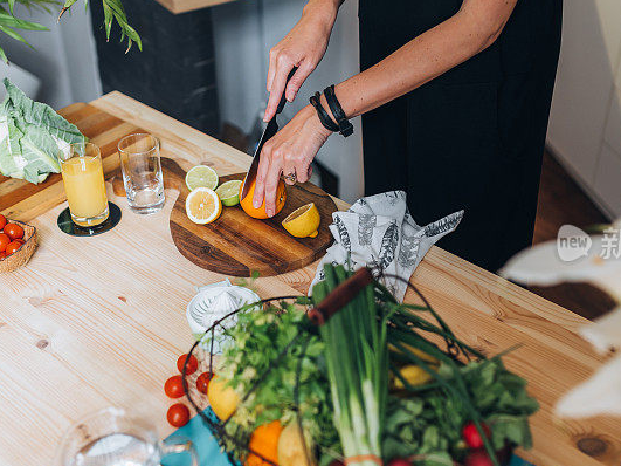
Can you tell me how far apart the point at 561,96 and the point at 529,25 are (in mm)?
1740

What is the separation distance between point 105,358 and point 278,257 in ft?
1.13

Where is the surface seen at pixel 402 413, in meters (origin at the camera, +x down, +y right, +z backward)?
(0.21, 0.10, -0.85)

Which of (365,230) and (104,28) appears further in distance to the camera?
(104,28)

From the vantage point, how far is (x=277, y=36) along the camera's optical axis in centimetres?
303

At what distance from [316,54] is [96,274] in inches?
23.5

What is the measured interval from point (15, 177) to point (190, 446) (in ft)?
2.70

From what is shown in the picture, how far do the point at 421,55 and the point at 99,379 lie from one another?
2.57 ft

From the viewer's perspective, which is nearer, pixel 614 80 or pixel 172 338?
pixel 172 338

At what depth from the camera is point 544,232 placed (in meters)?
2.84

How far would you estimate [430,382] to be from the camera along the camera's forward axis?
3.02ft

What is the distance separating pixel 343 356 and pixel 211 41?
216cm

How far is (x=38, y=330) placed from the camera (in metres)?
1.25

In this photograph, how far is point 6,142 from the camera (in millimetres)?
1512

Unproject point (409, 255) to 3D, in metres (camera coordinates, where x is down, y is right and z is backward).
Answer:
(0.04, 0.18, -1.34)

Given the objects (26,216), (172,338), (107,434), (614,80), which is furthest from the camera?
(614,80)

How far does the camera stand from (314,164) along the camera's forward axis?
3.10m

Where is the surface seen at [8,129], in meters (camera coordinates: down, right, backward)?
(-0.20, -0.58, -1.50)

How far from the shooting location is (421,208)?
5.65 feet

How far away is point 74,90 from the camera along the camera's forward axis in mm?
3116

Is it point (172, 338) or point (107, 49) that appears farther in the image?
point (107, 49)

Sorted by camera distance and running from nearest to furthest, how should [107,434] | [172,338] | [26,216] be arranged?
[107,434]
[172,338]
[26,216]

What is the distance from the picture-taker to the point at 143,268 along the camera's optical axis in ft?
4.47
